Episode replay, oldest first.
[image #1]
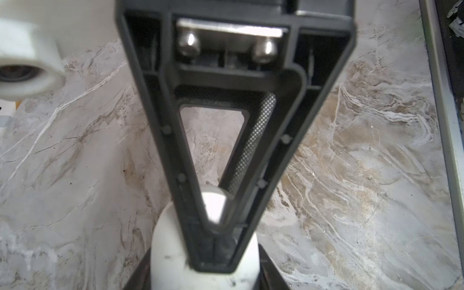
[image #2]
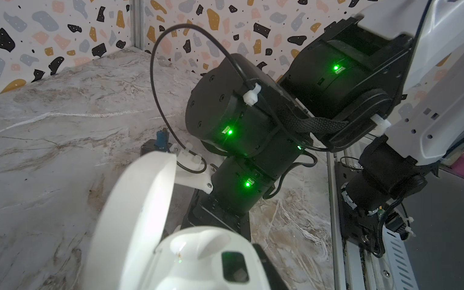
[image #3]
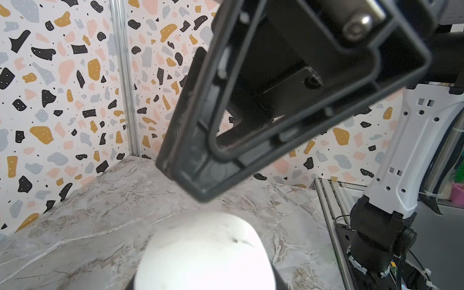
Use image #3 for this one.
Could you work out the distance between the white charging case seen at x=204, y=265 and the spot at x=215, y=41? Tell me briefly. My estimate is 6.4 centimetres.
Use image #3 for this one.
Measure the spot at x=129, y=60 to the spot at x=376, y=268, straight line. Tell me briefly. About 89.5 centimetres.
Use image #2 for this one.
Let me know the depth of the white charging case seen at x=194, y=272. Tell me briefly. Roughly 6.4 centimetres from the viewpoint.
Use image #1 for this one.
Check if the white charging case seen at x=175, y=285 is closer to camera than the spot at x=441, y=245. Yep.
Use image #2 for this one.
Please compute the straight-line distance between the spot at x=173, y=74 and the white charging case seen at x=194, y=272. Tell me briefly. 65.4 centimetres or so.
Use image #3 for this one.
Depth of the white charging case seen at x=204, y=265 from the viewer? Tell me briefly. The camera is 6.3 centimetres from the white charging case seen at x=204, y=265.
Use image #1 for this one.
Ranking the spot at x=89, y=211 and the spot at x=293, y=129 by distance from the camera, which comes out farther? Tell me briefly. That's the spot at x=89, y=211.
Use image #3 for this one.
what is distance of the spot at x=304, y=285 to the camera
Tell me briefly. Around 41.4 centimetres.
